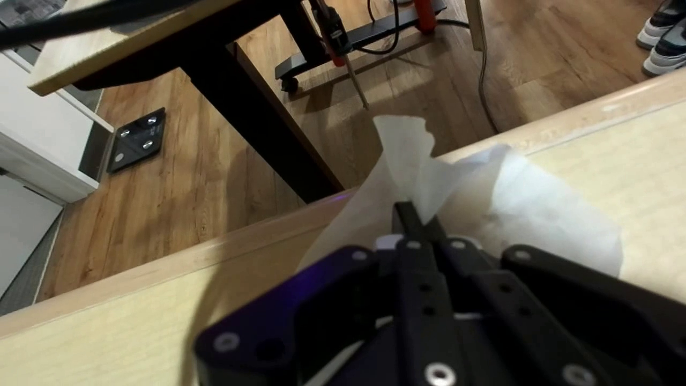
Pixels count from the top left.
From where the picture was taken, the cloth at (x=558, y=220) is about 0.150 meters away.
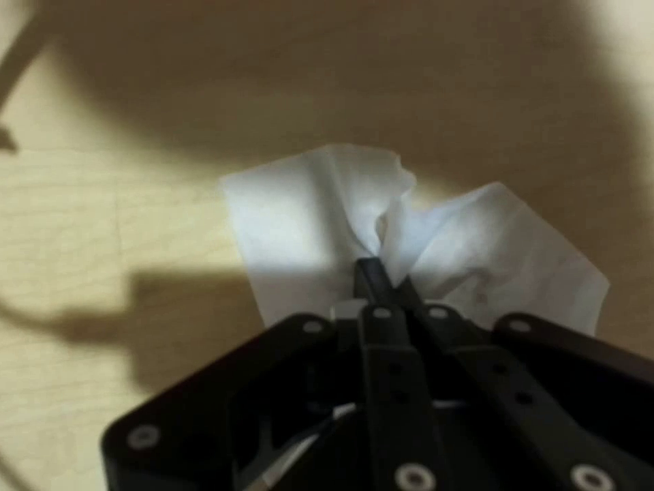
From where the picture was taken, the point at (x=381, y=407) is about 0.087 meters away.
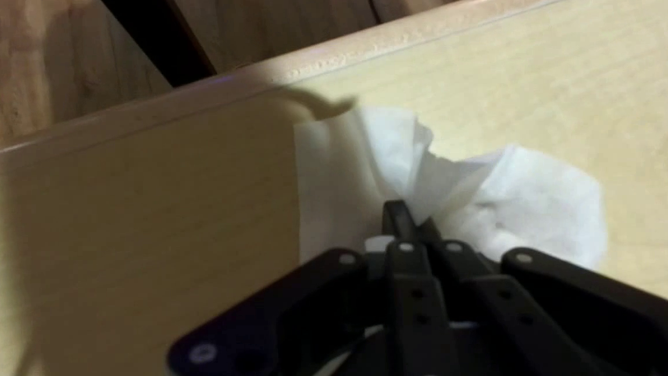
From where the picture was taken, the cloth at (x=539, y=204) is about 0.159 meters away.
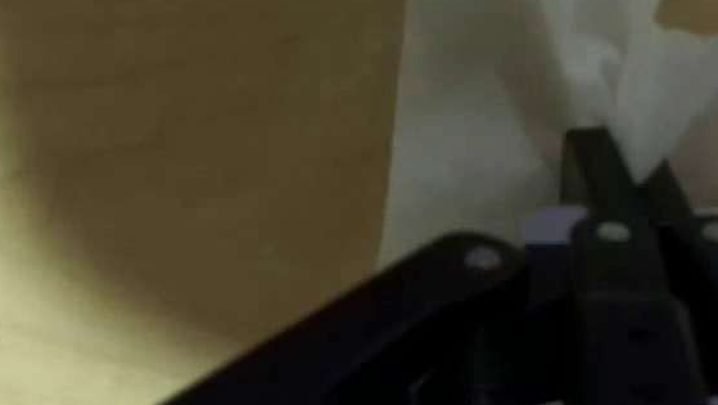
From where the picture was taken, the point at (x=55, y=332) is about 0.186 meters away.
